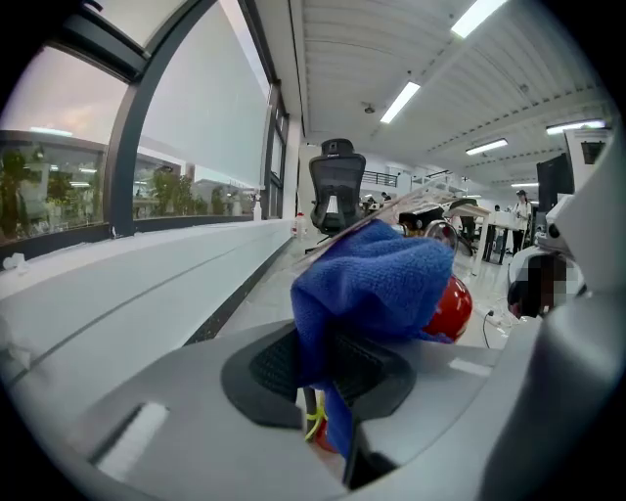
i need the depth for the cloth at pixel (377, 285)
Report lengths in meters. ~0.071 m
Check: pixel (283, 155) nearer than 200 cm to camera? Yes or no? No
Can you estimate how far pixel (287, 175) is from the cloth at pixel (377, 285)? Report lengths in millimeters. ~3023 mm
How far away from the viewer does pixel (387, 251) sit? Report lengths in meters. ~0.083 m
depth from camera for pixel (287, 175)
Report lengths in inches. ~106.0 in
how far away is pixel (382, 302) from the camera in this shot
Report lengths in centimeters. ~7.0 cm
